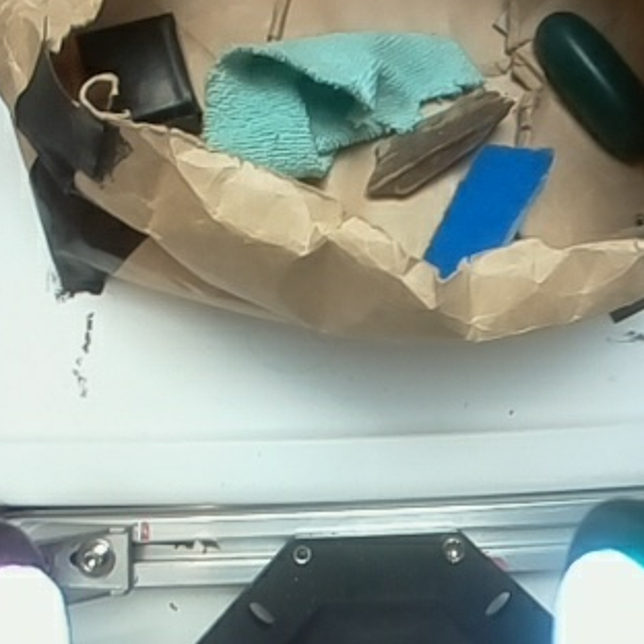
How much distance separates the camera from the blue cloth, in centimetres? Approx. 26.5 cm.
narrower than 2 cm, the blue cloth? No.
